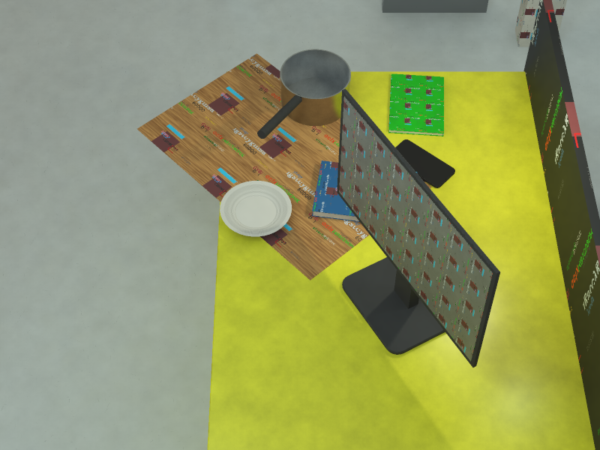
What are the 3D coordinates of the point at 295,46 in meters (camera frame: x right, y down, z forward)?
(-0.014, -0.608, 3.748)

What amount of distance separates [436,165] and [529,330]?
0.48 meters

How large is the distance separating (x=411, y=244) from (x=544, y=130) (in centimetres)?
60.6

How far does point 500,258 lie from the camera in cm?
242.1

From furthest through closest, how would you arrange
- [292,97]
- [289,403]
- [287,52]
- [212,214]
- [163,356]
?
[287,52], [212,214], [163,356], [292,97], [289,403]

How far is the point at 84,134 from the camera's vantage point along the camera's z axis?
3492mm

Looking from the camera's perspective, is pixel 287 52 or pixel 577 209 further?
pixel 287 52

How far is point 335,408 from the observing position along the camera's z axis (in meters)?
2.19

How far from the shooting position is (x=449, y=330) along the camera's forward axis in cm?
215.3

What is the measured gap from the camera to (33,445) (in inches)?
111.36

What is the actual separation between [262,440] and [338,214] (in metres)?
0.57

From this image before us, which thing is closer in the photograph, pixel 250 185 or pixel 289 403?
pixel 289 403

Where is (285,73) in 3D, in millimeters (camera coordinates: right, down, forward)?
(-36, -369, 2684)

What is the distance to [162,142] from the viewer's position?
2.62 metres

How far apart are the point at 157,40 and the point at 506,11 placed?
1218mm

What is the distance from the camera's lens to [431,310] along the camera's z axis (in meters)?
2.19

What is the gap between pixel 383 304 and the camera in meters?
2.33
